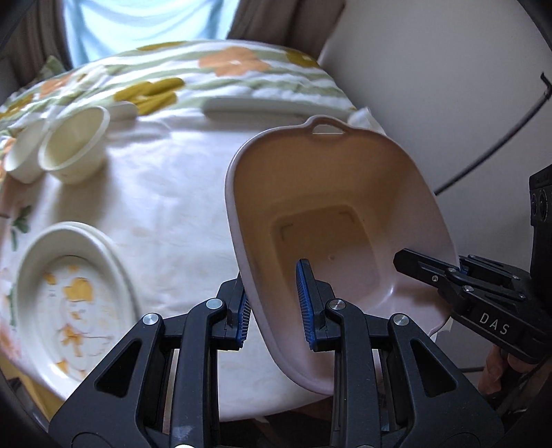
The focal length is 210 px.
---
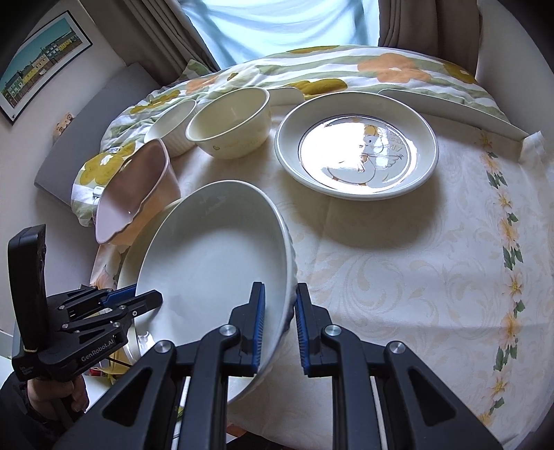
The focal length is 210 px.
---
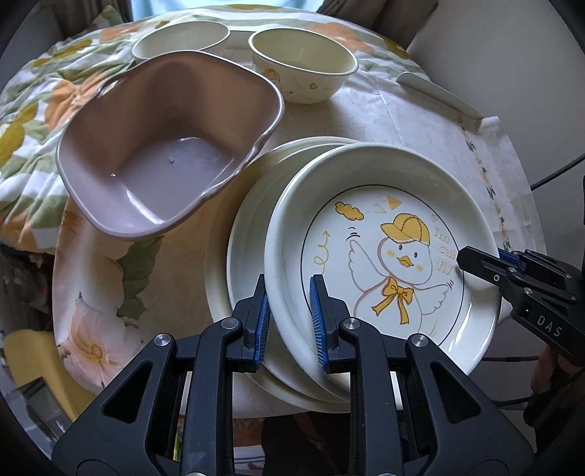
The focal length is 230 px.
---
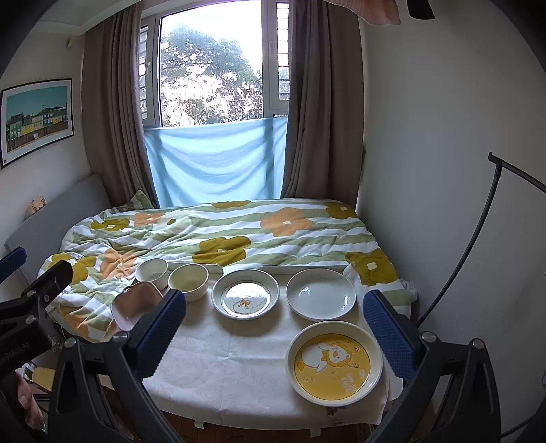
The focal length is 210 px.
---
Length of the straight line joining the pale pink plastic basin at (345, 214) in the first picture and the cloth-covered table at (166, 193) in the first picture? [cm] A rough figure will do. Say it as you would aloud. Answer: nineteen centimetres
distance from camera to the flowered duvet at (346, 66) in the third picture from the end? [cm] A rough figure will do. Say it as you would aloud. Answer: fifty-nine centimetres
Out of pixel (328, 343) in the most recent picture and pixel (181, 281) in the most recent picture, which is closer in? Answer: pixel (328, 343) in the most recent picture
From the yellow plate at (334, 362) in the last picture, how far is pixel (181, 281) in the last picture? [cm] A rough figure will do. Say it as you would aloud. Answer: forty-four centimetres
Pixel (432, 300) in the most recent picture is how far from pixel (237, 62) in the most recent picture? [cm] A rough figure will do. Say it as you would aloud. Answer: one hundred ninety centimetres
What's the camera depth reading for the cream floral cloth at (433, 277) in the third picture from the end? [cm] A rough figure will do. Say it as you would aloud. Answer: thirteen centimetres
